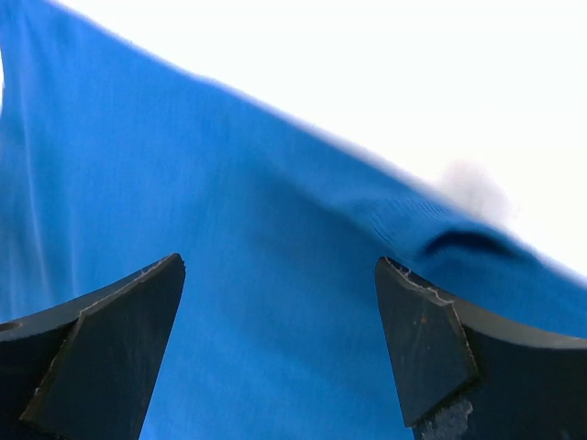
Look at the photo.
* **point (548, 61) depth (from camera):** 138 millimetres
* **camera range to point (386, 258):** 142 millimetres
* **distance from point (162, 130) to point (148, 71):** 38 millimetres
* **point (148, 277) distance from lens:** 115 millimetres
